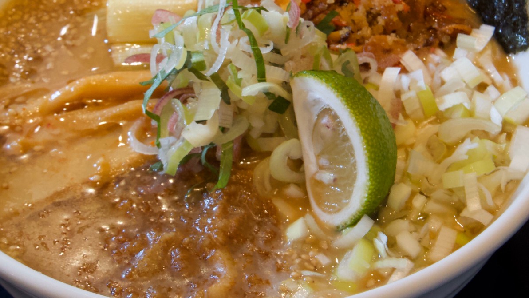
Question: What does the lime slice measure across? (in millimeters) Digits only.
Answer: 28

Question: Find the depth of the lime slice. (in millimeters) Digits only.
Answer: 308

